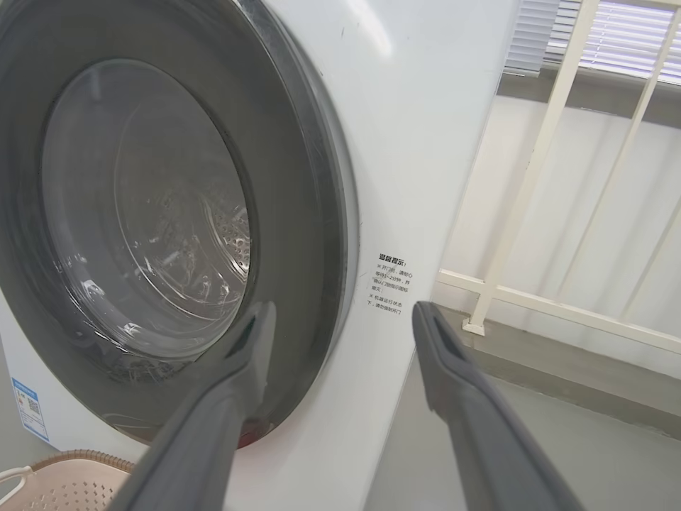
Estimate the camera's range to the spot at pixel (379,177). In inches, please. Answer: 11 in
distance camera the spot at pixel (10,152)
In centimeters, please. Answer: 38 cm
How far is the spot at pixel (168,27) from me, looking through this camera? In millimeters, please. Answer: 269 mm
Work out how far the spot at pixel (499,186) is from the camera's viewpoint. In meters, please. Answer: 1.20 m
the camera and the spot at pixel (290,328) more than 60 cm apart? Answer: no
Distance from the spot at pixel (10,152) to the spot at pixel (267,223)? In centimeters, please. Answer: 35 cm
